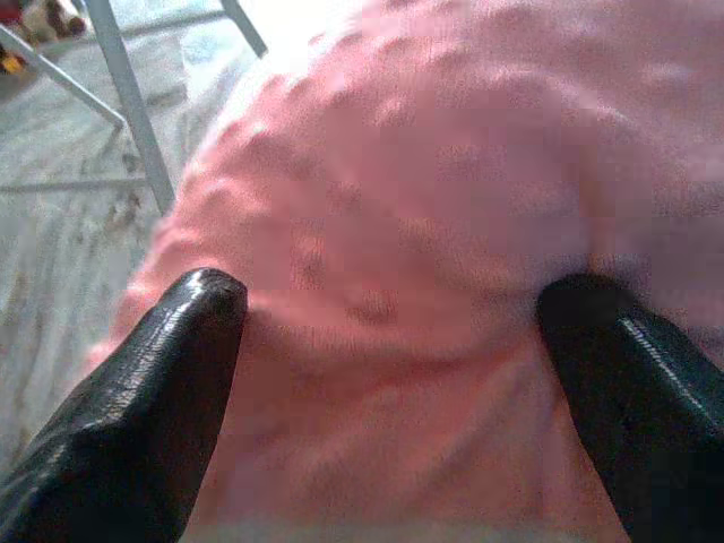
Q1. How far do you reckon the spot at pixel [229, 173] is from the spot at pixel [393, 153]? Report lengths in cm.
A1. About 4.8 cm.

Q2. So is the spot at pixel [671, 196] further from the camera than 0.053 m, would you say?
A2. Yes

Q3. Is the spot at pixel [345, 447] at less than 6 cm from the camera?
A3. No

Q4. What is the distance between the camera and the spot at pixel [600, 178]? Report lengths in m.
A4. Roughly 0.089 m from the viewpoint.

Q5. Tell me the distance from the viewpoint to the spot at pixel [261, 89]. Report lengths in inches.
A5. Approximately 5.2 in.

